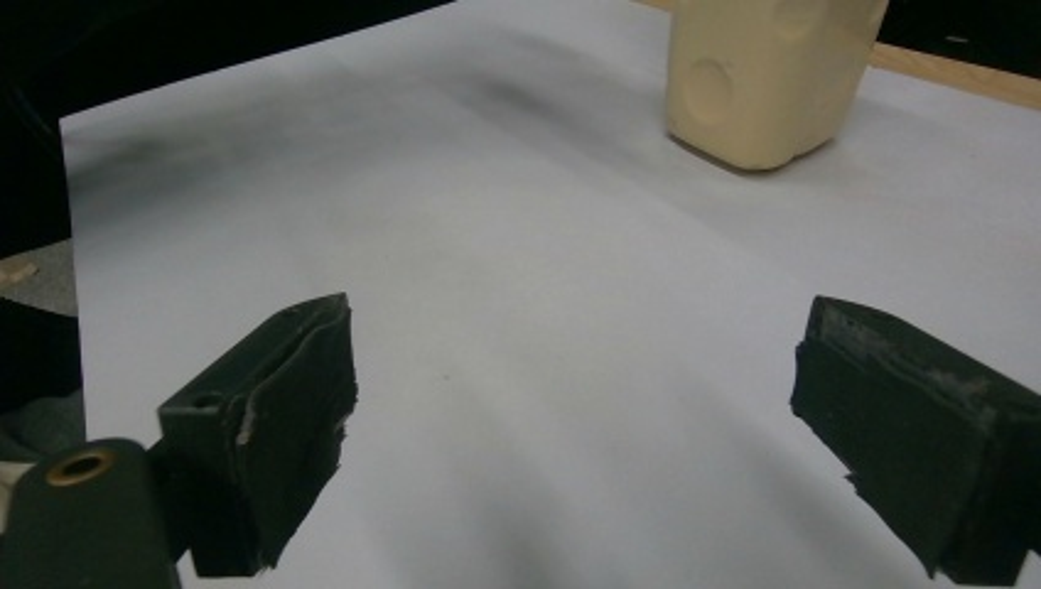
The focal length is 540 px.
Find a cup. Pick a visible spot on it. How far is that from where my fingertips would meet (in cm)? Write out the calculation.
Where the fingertips would meet: pixel (561, 325), depth ≈ 11.2 cm
Cup: pixel (769, 77), depth ≈ 24.8 cm
Forward = object depth - fingertip depth = 24.8 - 11.2 = 13.6 cm
Right of the fingertips ≈ 10.8 cm
Down from the fingertips ≈ -10.8 cm
Total distance = √(forward² + right² + down²) = √(13.6² + 10.8² + (-10.8)²) = 20.5 cm
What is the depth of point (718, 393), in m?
0.195
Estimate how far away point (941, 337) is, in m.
0.203
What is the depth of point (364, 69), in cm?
46.2
